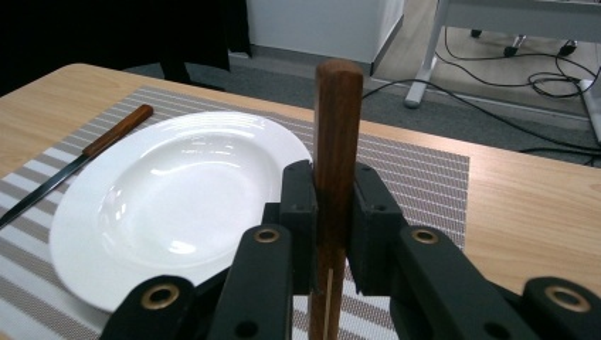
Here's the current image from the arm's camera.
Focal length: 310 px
Figure out the depth difference between the surface at x=308, y=38 and the closer fork seen at x=336, y=163
Use centimetres. Reply in plain English. The depth gap between the fork seen at x=336, y=163 and the farther surface at x=308, y=38 is 158.9 centimeters.
Is the surface at x=289, y=128 out past 54 centimeters from the camera? Yes or no? No.
Depth comparison between the surface at x=386, y=223 and the surface at x=248, y=315: which is farther? Reply in plain English. Of the surface at x=386, y=223 and the surface at x=248, y=315, the one with the larger depth is the surface at x=386, y=223.
From where the camera sits, does the surface at x=355, y=258 lie nearer than the surface at x=455, y=14? Yes or no? Yes.
Could you estimate how far the surface at x=90, y=184 is from the camera (centimetres)? Reply in plain English. The picture puts the surface at x=90, y=184 at a depth of 26.8 centimeters.
